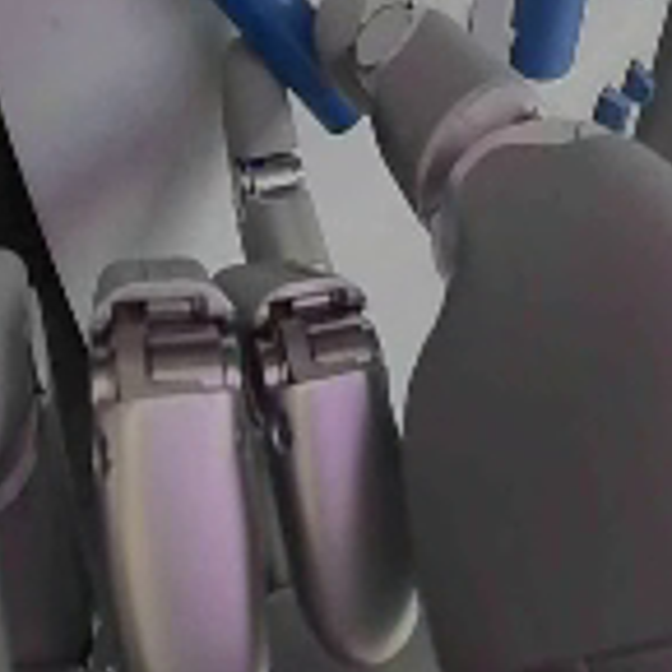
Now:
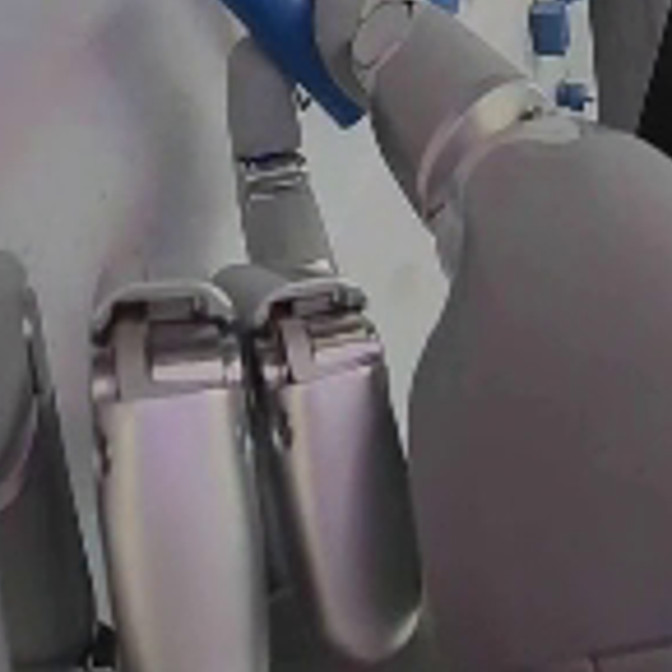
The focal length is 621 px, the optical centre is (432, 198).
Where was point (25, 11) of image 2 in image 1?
out of view
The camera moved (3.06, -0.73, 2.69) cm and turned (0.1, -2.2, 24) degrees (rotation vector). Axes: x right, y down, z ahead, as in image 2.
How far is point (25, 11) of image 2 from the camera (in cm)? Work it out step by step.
Same point in image 1: out of view, so can't triangulate
Depth: about 10.5 cm
